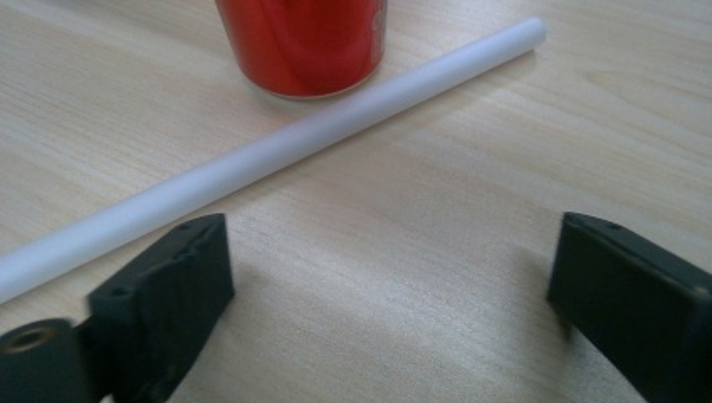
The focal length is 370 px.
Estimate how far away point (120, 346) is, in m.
0.055
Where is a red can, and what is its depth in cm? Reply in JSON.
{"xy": [308, 42], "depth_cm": 11.1}
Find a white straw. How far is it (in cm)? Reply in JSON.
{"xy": [41, 261], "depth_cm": 10.0}
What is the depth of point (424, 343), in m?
0.094
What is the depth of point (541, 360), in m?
0.092
